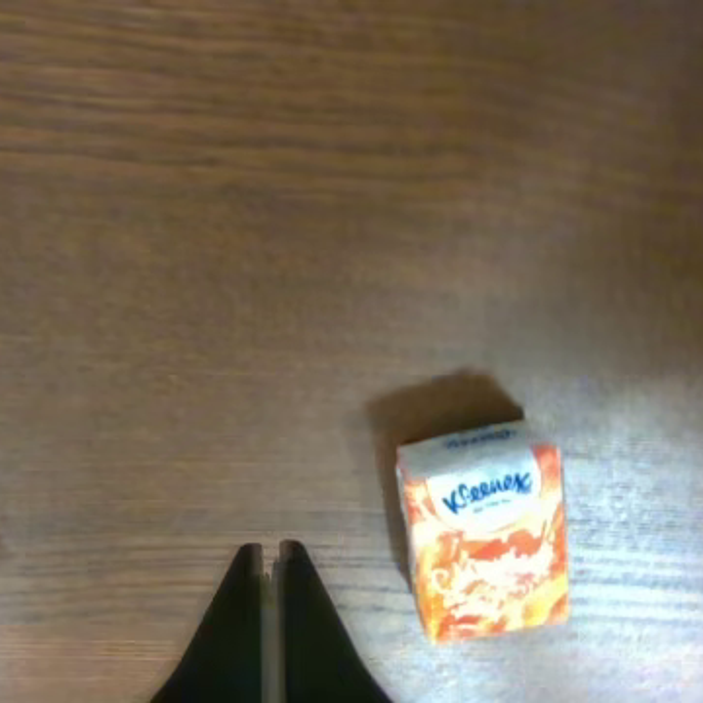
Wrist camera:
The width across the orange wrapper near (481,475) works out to 0.053 m.
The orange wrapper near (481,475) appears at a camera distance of 0.212 m.
